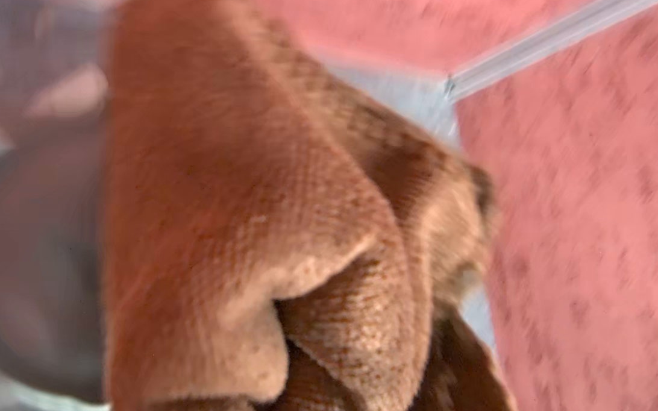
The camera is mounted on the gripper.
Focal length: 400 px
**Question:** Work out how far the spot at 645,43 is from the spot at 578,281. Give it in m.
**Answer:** 0.334 m

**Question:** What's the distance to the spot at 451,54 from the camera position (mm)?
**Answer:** 767 mm

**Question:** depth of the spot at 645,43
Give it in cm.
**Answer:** 68.2 cm

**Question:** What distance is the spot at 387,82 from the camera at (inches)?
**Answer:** 28.4 in

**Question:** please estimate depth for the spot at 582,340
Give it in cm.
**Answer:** 72.9 cm

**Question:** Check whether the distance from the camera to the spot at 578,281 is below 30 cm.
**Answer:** nope

